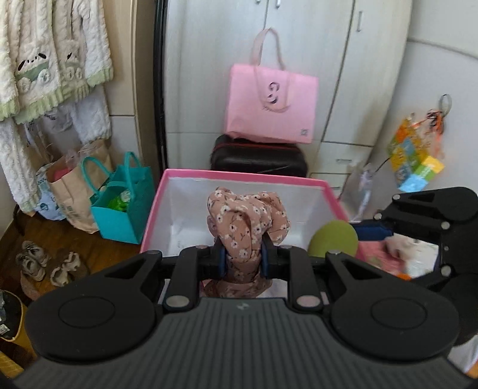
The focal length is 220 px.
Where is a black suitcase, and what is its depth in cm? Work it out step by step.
Location: (241, 156)
Endpoints: (212, 152), (304, 159)
Span in pixels = √((304 − 212)² + (159 − 152)²) = 92 px
Actual span ≈ 34.1 cm
Distance from the camera = focal length × actual span / span in pixels = 220 × 34.1 / 92 = 81.5 cm
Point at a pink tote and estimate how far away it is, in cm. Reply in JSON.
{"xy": [271, 106], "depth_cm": 73.4}
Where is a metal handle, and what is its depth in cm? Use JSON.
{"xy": [361, 12], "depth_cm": 60.1}
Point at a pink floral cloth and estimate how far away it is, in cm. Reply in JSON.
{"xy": [239, 220], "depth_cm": 12.1}
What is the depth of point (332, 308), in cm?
5.3
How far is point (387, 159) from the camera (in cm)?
94.0
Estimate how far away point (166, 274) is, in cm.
9.0
